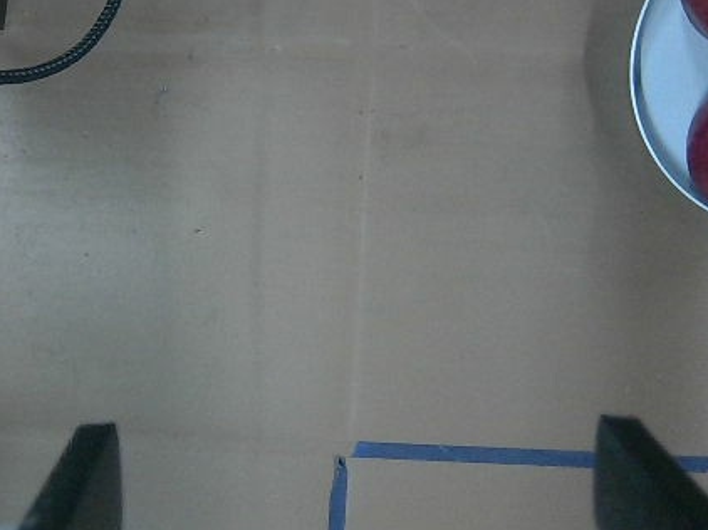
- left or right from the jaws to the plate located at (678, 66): Right.
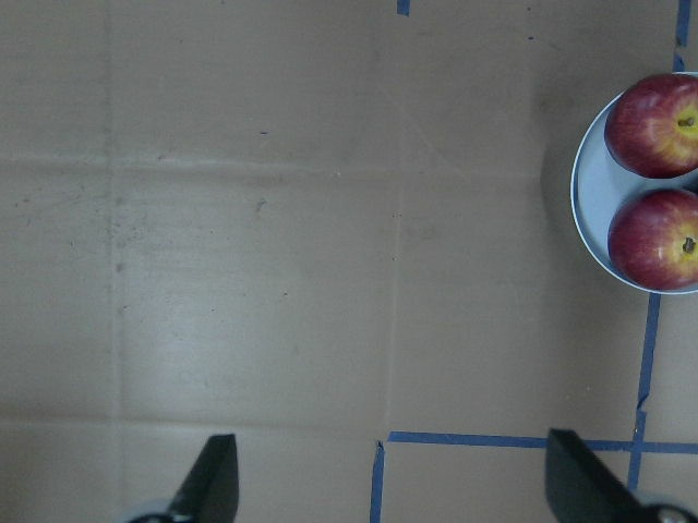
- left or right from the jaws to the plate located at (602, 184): Right.
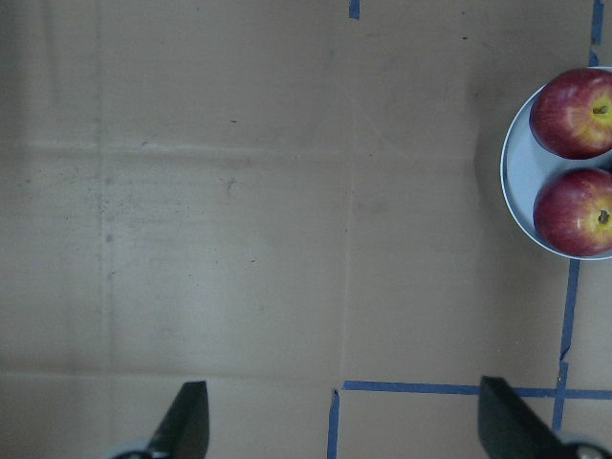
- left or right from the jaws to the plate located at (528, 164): Right.
